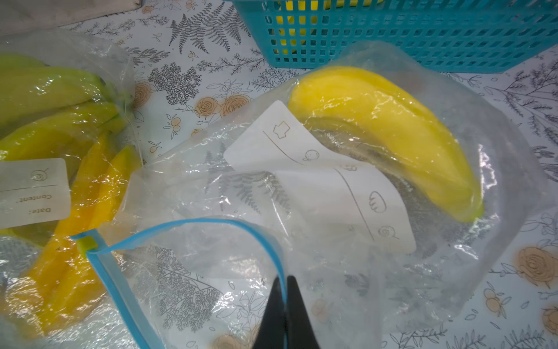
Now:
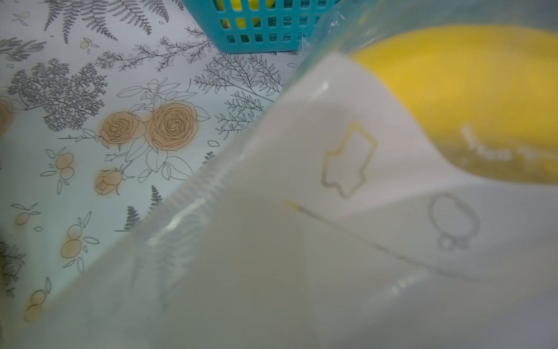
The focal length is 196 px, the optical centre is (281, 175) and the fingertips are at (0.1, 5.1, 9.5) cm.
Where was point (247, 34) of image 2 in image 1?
[288, 57]
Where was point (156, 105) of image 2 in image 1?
[228, 95]
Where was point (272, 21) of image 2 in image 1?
[303, 51]
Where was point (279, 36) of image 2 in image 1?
[307, 59]
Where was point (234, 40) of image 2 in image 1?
[280, 60]
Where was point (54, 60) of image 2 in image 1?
[173, 63]
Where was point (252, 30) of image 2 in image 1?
[291, 55]
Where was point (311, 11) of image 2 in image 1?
[328, 48]
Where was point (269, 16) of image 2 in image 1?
[302, 49]
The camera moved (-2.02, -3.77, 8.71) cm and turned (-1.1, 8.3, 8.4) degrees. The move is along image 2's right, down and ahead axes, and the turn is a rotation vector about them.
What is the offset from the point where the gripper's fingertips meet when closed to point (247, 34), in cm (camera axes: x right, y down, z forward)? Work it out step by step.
Match in image 1: (288, 57)
Lens distortion: small, but non-square pixels can throw off triangulation
Depth ≈ 15.2 cm
Right of the camera ≈ -2.7 cm
Down from the camera ≈ -10.3 cm
From the fingertips = (right, down, depth) - fingertips = (-2.7, -10.3, 15.2) - (0.1, 5.1, 9.5) = (-2.8, -15.4, 5.7) cm
Between the fingers? no
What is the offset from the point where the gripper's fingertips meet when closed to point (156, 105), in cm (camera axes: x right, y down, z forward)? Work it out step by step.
Match in image 1: (228, 95)
Lens distortion: small, but non-square pixels can throw off triangulation
Depth ≈ 16.1 cm
Right of the camera ≈ -10.4 cm
Down from the camera ≈ -5.4 cm
From the fingertips = (right, down, depth) - fingertips = (-10.4, -5.4, 16.1) - (0.1, 5.1, 9.5) = (-10.5, -10.5, 6.6) cm
Between the fingers? no
